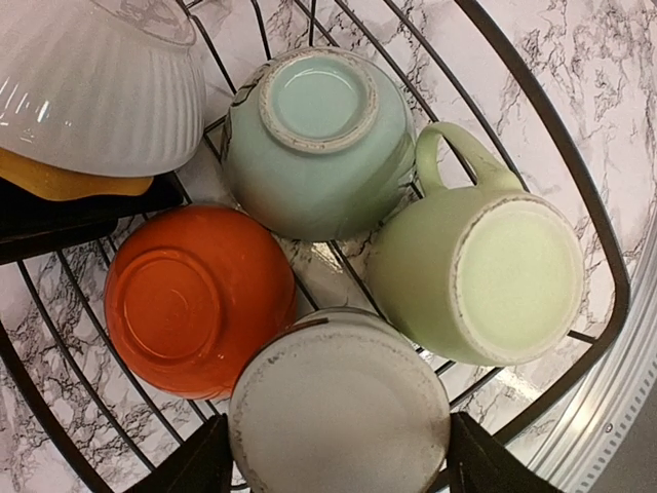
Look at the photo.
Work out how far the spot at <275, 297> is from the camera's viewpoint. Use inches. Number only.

6.6

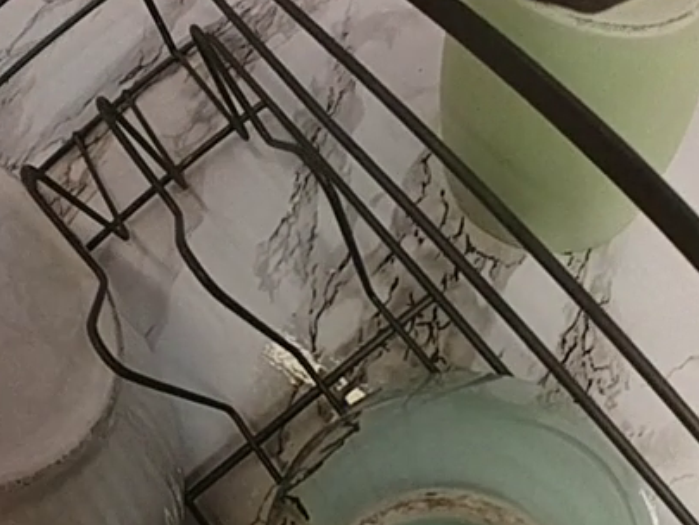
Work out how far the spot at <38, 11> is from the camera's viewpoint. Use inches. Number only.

12.0

